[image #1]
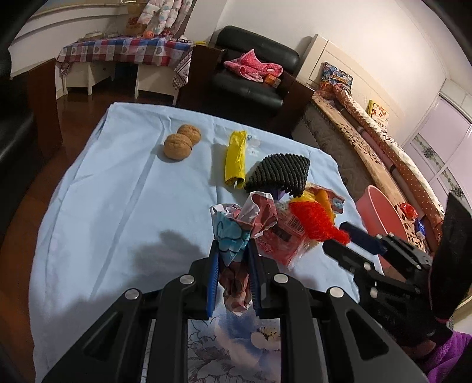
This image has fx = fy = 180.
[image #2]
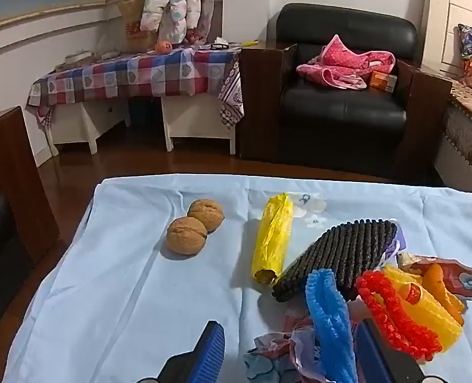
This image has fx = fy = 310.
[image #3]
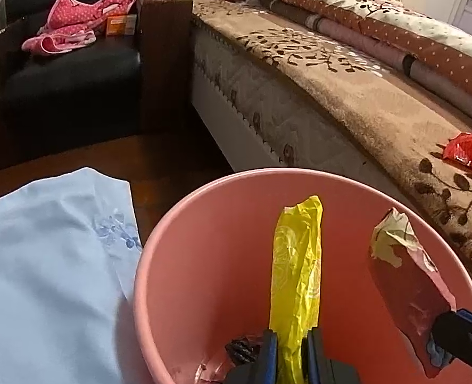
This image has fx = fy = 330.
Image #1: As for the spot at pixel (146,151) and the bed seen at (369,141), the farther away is the bed seen at (369,141).
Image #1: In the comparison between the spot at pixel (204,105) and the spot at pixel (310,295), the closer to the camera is the spot at pixel (310,295).
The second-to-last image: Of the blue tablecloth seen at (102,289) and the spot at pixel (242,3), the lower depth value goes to the blue tablecloth seen at (102,289).
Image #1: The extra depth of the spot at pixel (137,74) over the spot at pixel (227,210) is 90.0cm.
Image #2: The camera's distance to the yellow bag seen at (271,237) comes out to 26.4cm.
